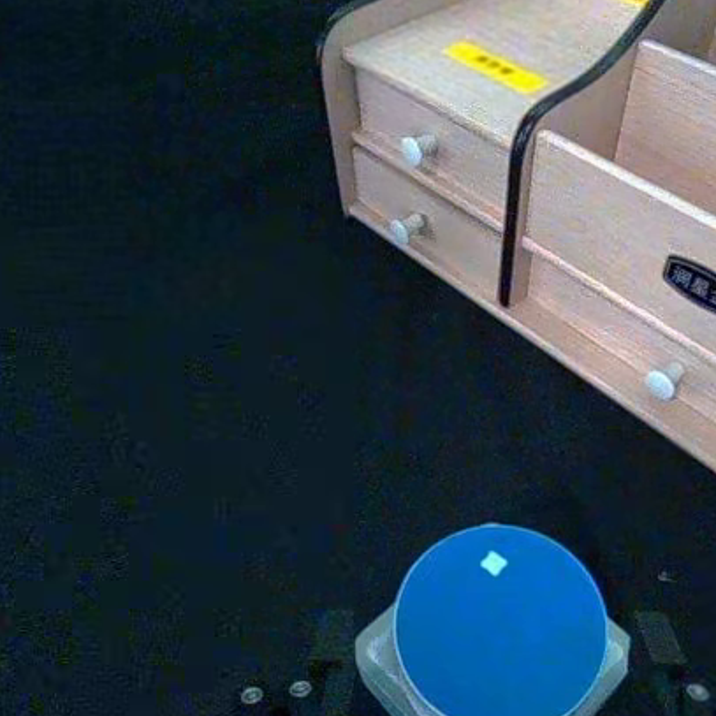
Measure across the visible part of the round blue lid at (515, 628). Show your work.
True span: about 5.2 cm
Edge pixels: (394, 628), (606, 628)
Span in the image = 606 - 394 = 212 px
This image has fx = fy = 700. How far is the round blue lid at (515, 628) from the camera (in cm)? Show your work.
Distance from the camera = focal length * true span / span in the image = 700 * 5.2 / 212 = 17.2 cm
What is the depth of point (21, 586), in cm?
23.5
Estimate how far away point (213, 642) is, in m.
0.224
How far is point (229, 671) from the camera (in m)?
0.219
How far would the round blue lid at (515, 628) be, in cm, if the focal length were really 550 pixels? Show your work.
Distance from the camera = focal length * true span / span in the image = 550 * 5.2 / 212 = 13.5 cm
